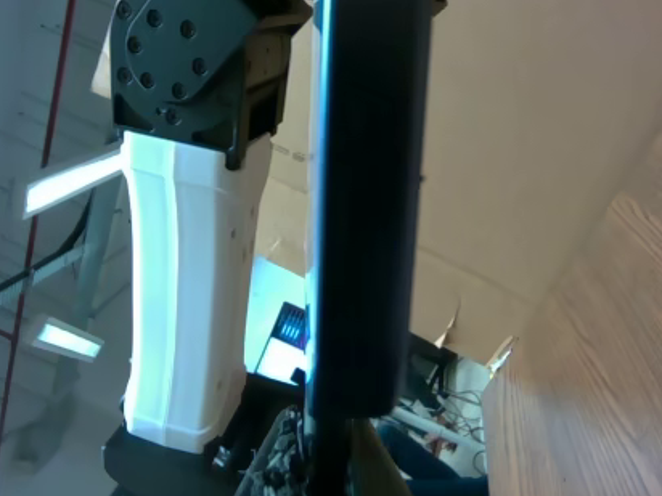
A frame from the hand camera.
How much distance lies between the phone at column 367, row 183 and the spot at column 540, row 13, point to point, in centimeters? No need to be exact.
About 79 cm.

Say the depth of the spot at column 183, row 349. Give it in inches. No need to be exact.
About 11 in.

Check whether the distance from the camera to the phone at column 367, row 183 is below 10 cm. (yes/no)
Yes.

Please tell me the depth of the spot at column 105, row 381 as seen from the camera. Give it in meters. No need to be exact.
About 4.26 m.

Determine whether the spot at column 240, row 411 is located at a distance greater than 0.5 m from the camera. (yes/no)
No.

